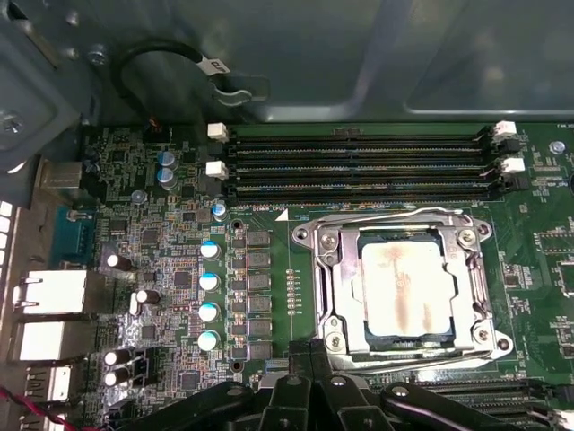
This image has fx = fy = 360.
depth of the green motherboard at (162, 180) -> 17.4 cm
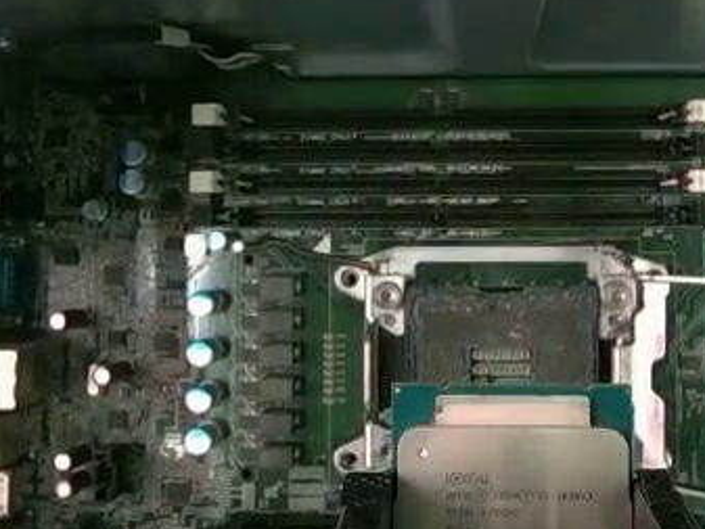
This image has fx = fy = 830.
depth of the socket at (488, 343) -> 25.4 cm
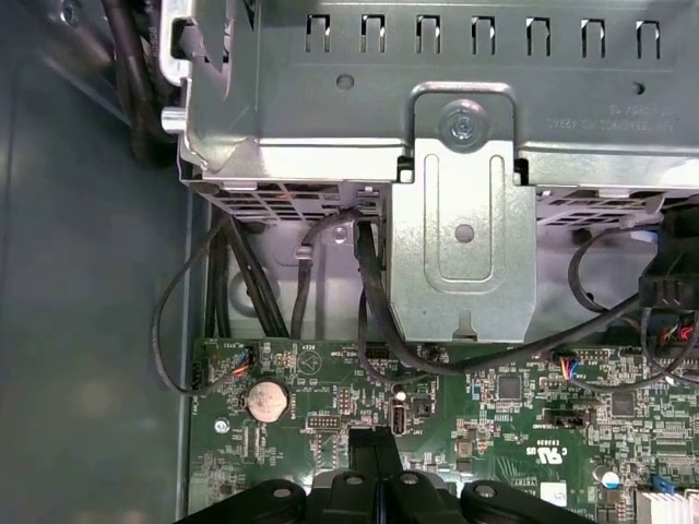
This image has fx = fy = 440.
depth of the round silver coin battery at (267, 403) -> 21.5 cm
